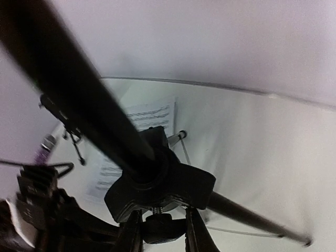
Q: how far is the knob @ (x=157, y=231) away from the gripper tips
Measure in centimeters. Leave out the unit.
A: 2.2
